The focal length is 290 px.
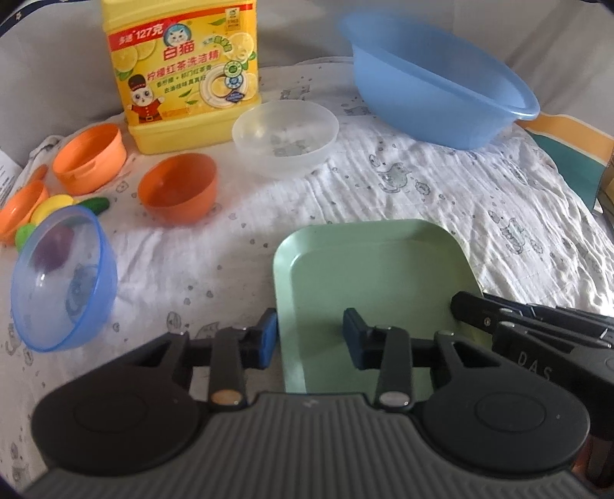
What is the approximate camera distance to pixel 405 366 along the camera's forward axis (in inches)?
2.94

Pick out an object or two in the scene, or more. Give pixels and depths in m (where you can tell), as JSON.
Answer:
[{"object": "orange bowl", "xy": [179, 188], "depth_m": 0.218}, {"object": "green square plate", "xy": [376, 276], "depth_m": 0.185}, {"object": "blue bowl", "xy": [63, 280]}, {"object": "yellow detergent bottle", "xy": [180, 73], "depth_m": 0.208}, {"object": "blue basin", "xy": [441, 88], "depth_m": 0.209}, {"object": "white printed cloth", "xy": [480, 200], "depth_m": 0.249}]

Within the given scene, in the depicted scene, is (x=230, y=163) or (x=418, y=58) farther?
(x=418, y=58)

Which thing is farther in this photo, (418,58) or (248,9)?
(418,58)

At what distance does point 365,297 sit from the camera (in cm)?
17.6

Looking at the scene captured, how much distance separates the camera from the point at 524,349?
8.3 centimetres

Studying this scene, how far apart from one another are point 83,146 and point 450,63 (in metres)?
0.54

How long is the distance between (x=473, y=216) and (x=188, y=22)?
31.2cm

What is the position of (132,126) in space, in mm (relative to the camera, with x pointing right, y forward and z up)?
(-188, 240, 126)

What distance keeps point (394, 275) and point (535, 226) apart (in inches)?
7.70

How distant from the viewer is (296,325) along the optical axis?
0.536 ft

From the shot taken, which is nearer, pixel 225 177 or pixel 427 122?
pixel 225 177

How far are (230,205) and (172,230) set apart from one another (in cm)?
5.1

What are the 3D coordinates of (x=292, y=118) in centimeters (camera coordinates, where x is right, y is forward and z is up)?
(-1.7, 26.5, 12.7)

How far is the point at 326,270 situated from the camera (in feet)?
0.61

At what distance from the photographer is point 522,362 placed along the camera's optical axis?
0.271 feet

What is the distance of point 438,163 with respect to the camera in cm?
27.7

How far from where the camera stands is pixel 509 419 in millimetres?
43
